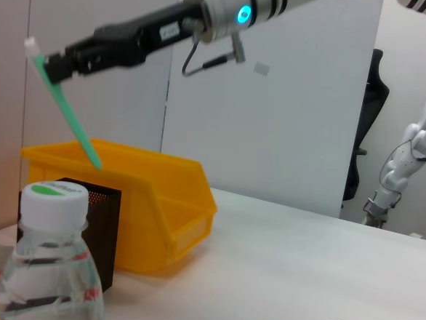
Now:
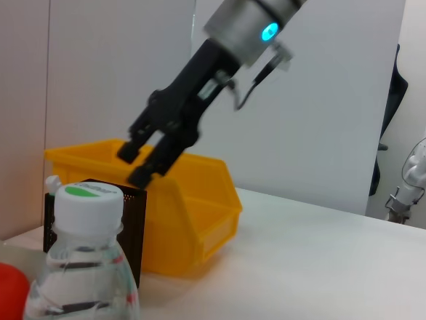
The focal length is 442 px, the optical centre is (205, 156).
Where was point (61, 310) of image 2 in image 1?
[25, 302]
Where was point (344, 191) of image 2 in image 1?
[319, 194]
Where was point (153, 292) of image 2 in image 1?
[126, 289]
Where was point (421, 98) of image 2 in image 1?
[400, 104]
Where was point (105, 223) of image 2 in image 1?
[69, 221]
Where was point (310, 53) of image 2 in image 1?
[289, 58]
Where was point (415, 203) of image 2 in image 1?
[392, 207]
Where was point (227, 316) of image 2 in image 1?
[196, 313]
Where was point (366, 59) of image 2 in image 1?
[343, 66]
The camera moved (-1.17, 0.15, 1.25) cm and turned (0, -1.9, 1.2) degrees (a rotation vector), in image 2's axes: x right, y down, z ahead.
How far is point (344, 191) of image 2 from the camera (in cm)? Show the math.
In image 1: (319, 194)
Lens distortion: small
Corrected for the turn = (319, 194) rotated by (0, 1.9, -1.2) degrees = (336, 192)
Shift in x = 336 − 344 = -8 px, too small to triangulate
Estimated depth ≈ 88.8 cm
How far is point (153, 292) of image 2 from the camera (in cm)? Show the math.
In image 1: (126, 289)
Lens distortion: small
Corrected for the turn = (126, 289) rotated by (0, 1.9, -1.2) degrees = (144, 290)
Shift in x = 144 − 153 = -9 px, too small to triangulate
Estimated depth ≈ 47.9 cm
